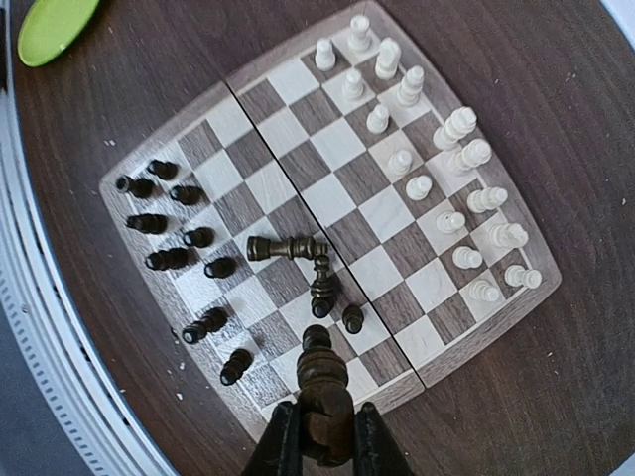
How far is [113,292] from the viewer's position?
0.895 ft

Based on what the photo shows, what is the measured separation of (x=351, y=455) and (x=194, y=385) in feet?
0.799

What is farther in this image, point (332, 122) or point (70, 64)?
point (70, 64)

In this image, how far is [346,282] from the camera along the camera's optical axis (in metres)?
0.235

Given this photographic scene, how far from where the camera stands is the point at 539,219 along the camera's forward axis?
25.2 cm

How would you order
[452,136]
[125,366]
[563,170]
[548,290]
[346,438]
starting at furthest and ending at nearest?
[125,366] > [563,170] > [548,290] > [452,136] > [346,438]

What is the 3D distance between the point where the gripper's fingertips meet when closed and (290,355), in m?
0.152

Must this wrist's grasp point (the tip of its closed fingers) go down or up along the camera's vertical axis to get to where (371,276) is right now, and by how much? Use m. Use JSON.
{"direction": "up", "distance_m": 0.026}

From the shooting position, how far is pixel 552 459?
0.249m

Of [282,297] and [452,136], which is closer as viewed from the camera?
[452,136]

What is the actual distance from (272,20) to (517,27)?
240 mm

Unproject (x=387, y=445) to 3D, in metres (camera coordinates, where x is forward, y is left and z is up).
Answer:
(0.067, -0.015, -0.049)

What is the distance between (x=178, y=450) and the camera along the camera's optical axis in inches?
10.63

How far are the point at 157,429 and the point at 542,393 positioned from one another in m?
0.379

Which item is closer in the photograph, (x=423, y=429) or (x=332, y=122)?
(x=332, y=122)

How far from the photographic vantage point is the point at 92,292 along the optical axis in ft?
0.900

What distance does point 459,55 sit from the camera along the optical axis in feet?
0.838

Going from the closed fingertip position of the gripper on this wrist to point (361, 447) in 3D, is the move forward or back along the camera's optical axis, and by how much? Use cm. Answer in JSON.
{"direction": "back", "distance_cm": 2.6}

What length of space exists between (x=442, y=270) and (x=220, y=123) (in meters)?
0.198

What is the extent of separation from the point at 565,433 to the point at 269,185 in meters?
0.384

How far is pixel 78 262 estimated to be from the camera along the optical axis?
27.5cm

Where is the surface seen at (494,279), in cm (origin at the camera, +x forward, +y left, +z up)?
(23.0, -12.9, -3.3)

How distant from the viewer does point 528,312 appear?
229 mm

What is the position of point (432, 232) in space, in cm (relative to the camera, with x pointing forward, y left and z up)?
(23.3, -7.8, 0.2)

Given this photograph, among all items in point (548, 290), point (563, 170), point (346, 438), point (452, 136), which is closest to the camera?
point (346, 438)

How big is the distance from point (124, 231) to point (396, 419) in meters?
0.281

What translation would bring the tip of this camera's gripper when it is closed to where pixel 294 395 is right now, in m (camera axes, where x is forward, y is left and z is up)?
(0.146, 0.023, -0.068)
